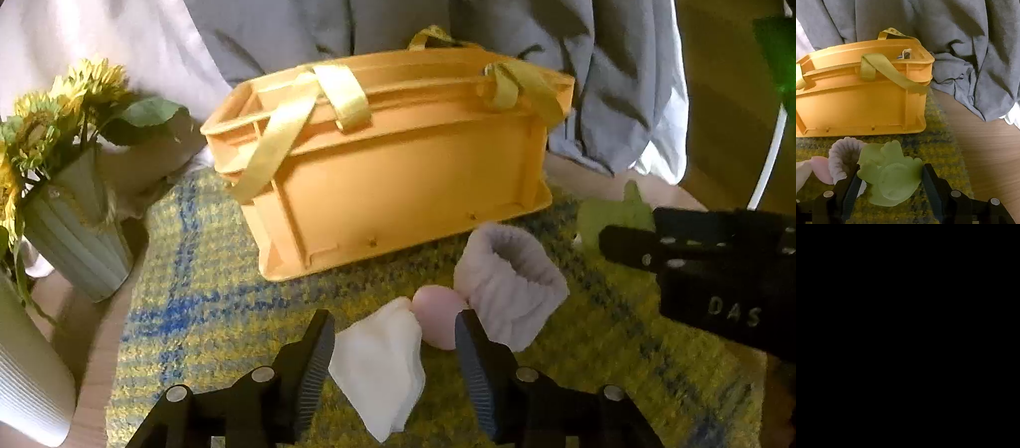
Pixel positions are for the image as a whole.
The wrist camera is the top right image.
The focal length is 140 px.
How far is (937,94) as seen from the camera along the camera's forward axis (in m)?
0.389

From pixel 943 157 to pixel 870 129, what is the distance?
13.9cm

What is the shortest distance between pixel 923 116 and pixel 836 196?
218 millimetres

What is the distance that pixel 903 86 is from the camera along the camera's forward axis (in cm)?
18.7

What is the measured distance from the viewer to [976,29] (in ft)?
0.855

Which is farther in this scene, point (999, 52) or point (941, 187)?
point (999, 52)

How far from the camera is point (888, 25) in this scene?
29.9 centimetres

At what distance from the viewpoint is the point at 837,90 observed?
0.635 ft

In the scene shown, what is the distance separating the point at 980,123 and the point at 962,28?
242mm

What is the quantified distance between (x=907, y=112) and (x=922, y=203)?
0.472ft

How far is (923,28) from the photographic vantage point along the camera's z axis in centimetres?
34.2

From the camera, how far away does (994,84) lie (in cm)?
28.7

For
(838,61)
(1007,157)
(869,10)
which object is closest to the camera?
(1007,157)

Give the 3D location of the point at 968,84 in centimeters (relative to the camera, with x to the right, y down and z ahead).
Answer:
(17.5, -8.1, 37.4)

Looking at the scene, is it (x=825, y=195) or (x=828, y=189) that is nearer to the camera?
(x=825, y=195)

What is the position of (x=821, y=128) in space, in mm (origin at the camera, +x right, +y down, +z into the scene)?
(-172, 29, 242)

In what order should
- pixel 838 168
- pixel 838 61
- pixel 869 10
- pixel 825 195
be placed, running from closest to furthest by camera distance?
pixel 825 195, pixel 838 168, pixel 869 10, pixel 838 61

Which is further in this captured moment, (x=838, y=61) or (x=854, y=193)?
(x=838, y=61)

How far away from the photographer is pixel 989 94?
299 millimetres

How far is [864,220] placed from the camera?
5.39 inches

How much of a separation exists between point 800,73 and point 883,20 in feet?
0.763

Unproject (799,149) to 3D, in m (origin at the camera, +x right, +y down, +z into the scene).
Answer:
(-0.216, 0.070, 0.214)

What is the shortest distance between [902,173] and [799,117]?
0.240 meters
